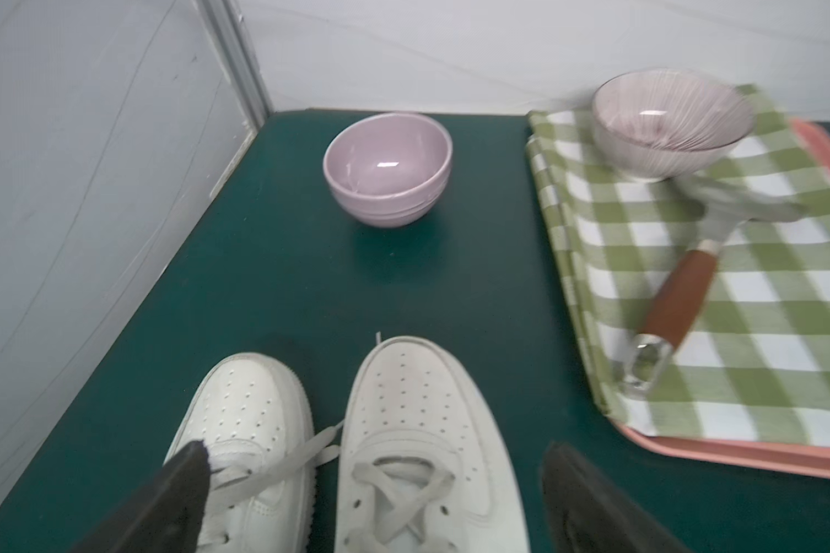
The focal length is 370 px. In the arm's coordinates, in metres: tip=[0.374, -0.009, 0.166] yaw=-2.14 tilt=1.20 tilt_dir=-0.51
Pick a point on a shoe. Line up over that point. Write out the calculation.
Shoe: pixel (432, 538)
Where the gripper would land: (409, 527)
Offset right in the image ≈ 0.009 m
Offset up in the image ≈ -0.005 m
Image right, in the arm's axes = (cos(yaw), sin(yaw)) = (cos(-2.14), sin(-2.14)) = (-0.539, -0.842)
Image up, in the arm's axes = (-sin(yaw), cos(yaw)) = (0.842, -0.539)
Move = offset right × image right + offset up × image up = 0.009 × (-0.539, -0.842) + (-0.005) × (0.842, -0.539) = (-0.009, -0.005) m
Target = tip + move = (0.374, -0.009) + (-0.009, -0.005) = (0.365, -0.014) m
Distance to move = √((-0.009)² + (-0.005)²) = 0.010 m
Lined up already (within 0.02 m)? 0.010 < 0.02, so yes
